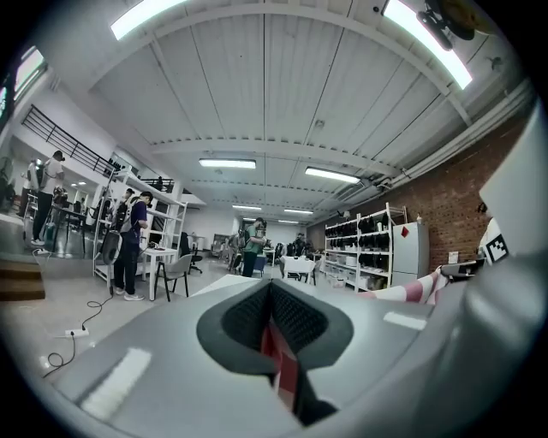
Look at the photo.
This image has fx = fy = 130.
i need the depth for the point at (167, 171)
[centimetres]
296 cm
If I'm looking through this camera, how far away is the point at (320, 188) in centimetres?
397 cm
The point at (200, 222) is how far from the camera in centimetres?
558 cm
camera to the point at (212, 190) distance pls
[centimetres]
477 cm
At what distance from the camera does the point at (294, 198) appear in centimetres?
496 cm
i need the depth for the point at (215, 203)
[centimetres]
560 cm
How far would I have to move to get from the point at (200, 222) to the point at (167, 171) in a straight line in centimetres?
309 cm
